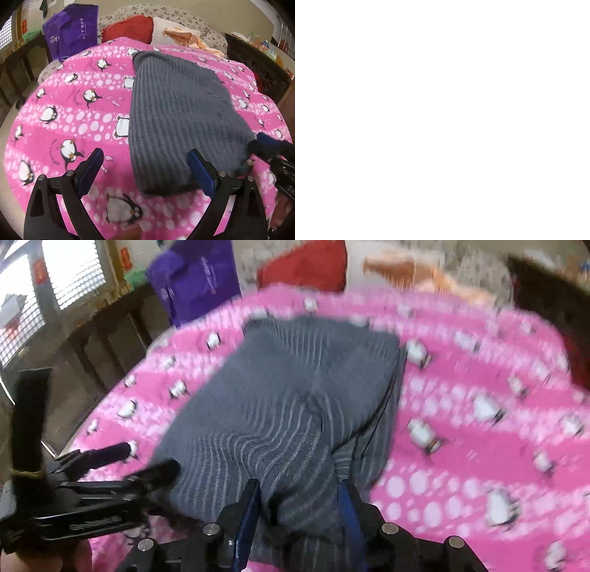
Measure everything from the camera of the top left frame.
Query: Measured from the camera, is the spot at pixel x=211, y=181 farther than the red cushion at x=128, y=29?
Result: Nope.
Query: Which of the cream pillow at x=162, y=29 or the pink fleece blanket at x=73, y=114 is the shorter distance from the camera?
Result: pink fleece blanket
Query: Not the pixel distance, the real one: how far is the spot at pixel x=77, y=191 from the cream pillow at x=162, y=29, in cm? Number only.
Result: 92.3
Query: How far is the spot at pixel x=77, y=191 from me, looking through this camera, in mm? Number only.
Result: 55
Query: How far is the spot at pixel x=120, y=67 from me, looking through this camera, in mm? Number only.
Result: 306
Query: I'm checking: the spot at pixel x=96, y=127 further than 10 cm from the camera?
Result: Yep.
